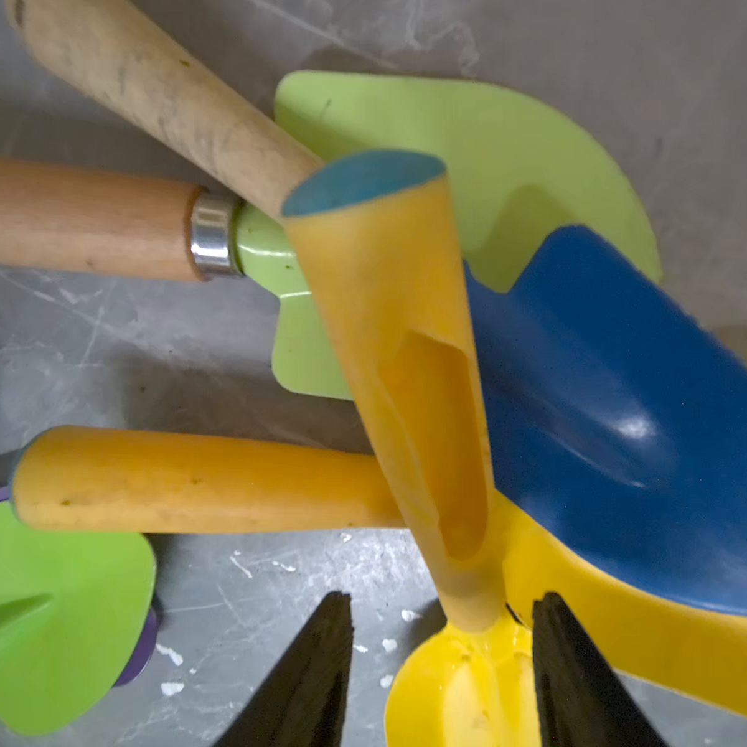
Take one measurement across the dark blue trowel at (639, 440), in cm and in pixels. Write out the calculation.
Physical span ≈ 5.5 cm
Opposite edges: (554, 536), (723, 347)
Apparent span = √((723 - 554)² + (536 - 347)²) = 254 px
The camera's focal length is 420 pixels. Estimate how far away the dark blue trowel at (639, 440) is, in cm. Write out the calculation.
Depth = focal length × physical span / apparent span = 420 × 5.5 / 254 = 9.1 cm
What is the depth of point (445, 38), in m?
0.103
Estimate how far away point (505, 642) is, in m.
0.121
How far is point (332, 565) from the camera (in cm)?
13.5
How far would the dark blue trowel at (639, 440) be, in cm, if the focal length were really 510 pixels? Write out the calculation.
Depth = focal length × physical span / apparent span = 510 × 5.5 / 254 = 11.0 cm
